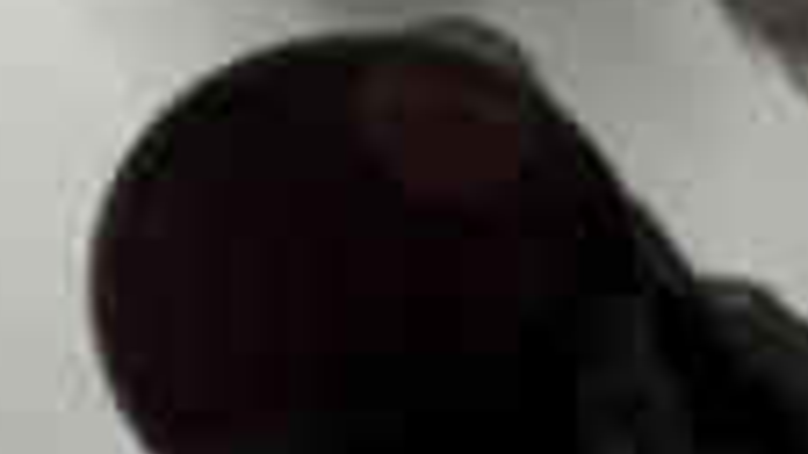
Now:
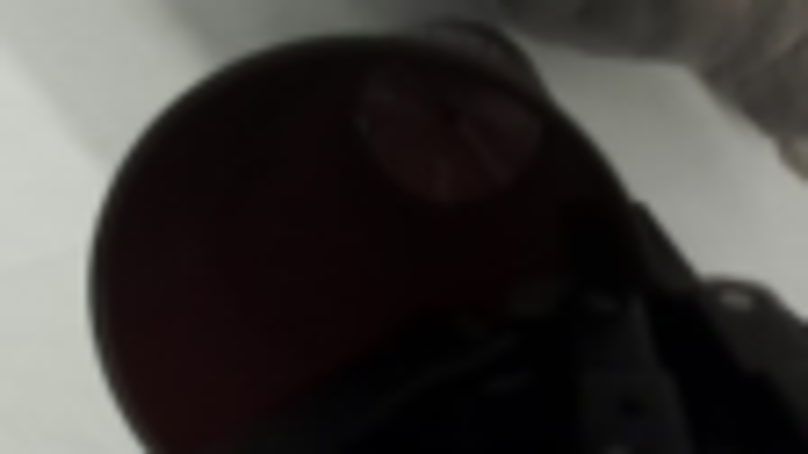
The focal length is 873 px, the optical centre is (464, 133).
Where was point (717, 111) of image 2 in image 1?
[734, 33]
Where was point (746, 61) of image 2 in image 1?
out of view
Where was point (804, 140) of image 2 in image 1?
out of view
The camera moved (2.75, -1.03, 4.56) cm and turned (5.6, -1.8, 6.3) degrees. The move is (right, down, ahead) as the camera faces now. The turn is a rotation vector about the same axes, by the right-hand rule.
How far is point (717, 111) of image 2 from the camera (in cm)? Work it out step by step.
In image 1: (734, 33)
Lens distortion: small
With the camera's turn undone = (734, 33) rotated by (-5.6, 1.8, -6.3) degrees = (754, 88)
Shift in x = 754 − 717 = 37 px
Pixels from centre = 754 − 464 = 290 px
Depth = (focal length × move right − pixels from centre × move ahead) / shift = (873 × 2.75 − 290 × 4.56) / 37 = (2400.75 − 1322.4) / 37 = 1078.35 / 37 = 29.1 cm
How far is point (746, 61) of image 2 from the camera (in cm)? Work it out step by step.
In image 1: out of view, so can't triangulate
Depth ≈ 23.9 cm
